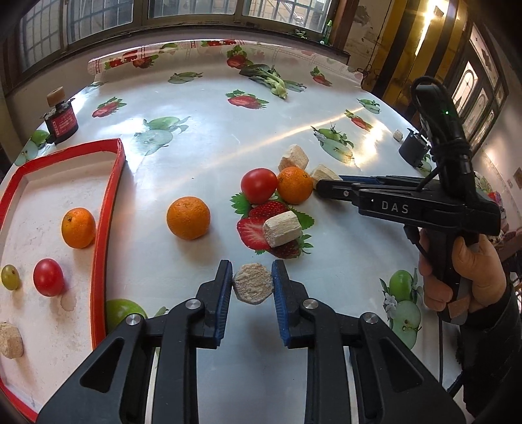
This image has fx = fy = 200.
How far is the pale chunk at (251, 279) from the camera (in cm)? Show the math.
Physical size ≈ 2.4 cm
Opposite edges: (248, 263), (258, 304)
Size in the image = √((258 − 248)² + (304 − 263)²) = 42 px
Distance = focal length × physical size ÷ size in the image = 200 × 2.4 ÷ 42 = 11.4 cm
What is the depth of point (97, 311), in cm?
9.2
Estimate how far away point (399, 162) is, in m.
0.32
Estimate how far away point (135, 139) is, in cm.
22.5
